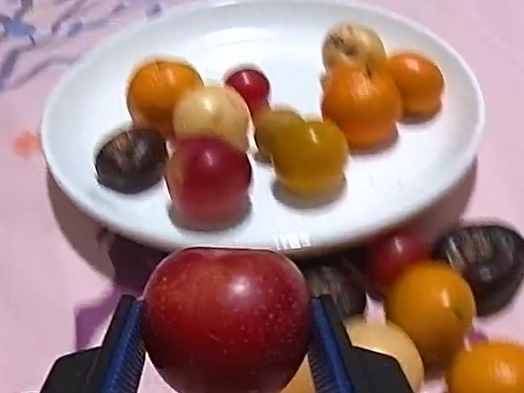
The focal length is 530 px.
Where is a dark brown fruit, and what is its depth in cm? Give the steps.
Pixel: (129, 163)
Endpoints: (131, 129), (131, 193)
Size in the image = 193 - 129 = 64 px
Actual size: about 3.5 cm
Distance = focal length * actual size / size in the image = 530 * 3.5 / 64 = 29.0 cm
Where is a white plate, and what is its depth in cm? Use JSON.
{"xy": [277, 35], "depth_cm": 38.9}
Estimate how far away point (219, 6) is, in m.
0.39
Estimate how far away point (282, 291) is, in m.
0.11
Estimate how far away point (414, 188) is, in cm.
25.5
